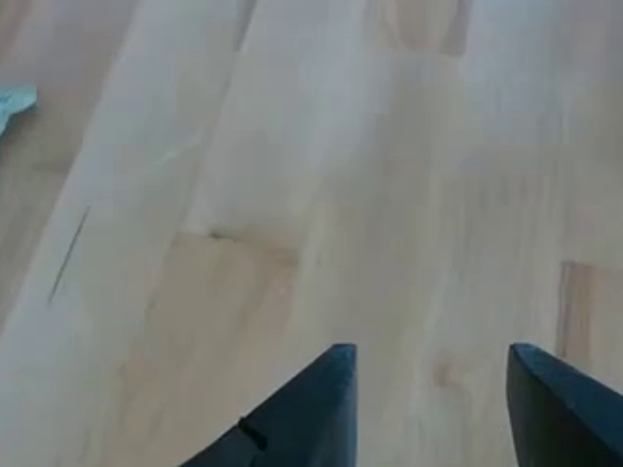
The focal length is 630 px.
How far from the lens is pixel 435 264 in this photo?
20.7 centimetres

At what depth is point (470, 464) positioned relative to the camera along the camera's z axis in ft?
0.583

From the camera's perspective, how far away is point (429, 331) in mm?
197

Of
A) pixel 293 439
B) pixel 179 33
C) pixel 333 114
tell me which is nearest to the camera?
pixel 293 439

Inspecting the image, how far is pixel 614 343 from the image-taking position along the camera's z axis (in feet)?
0.620

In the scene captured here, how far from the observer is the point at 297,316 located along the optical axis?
0.666 ft

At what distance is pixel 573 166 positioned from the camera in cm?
21.8

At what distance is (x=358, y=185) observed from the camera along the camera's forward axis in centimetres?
22.2

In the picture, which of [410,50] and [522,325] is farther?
[410,50]

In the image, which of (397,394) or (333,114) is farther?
(333,114)

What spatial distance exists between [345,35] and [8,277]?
0.495 feet

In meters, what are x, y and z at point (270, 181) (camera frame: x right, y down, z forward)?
(-0.014, -0.018, 0.226)

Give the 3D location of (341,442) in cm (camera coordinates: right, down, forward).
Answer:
(0.4, 3.0, 8.7)

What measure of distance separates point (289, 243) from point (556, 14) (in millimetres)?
145

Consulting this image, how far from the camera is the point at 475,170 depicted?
221mm

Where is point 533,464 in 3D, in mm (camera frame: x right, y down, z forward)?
(32, 34, 86)

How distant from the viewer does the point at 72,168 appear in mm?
236

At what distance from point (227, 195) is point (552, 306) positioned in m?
0.117

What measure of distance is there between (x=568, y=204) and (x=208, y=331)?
13.0 centimetres

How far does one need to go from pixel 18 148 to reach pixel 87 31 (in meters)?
0.057

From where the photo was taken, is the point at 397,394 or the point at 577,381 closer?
the point at 577,381

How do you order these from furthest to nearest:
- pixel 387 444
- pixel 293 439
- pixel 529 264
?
pixel 529 264
pixel 387 444
pixel 293 439

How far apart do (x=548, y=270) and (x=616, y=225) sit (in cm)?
3.0
